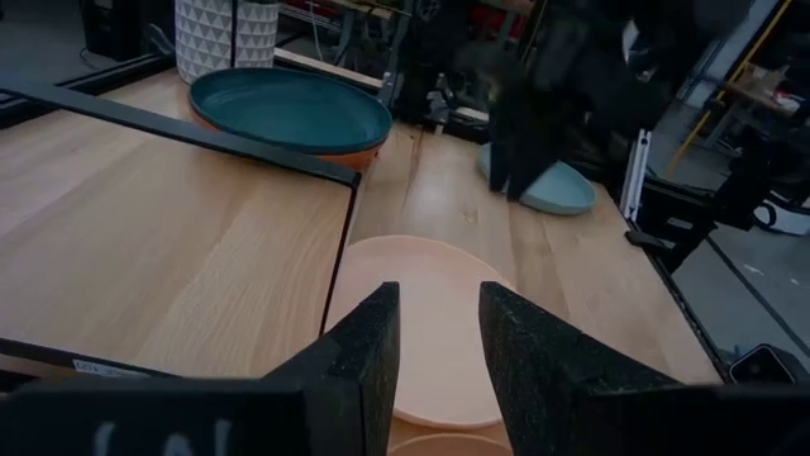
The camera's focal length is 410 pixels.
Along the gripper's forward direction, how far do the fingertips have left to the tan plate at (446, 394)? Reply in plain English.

Measured along the approach axis, the fingertips are short of the tan plate at (446, 394) by 14.4cm.

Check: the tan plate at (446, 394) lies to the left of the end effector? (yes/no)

no

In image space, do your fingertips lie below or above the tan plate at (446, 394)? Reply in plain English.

In the camera image, the fingertips are above the tan plate at (446, 394).

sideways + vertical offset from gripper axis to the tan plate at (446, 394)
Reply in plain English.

Aligning the claw with the tan plate at (446, 394) in the gripper's frame takes 1.7cm to the right and 15.8cm down.

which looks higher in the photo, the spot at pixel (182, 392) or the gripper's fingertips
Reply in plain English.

The gripper's fingertips are higher in the photo.

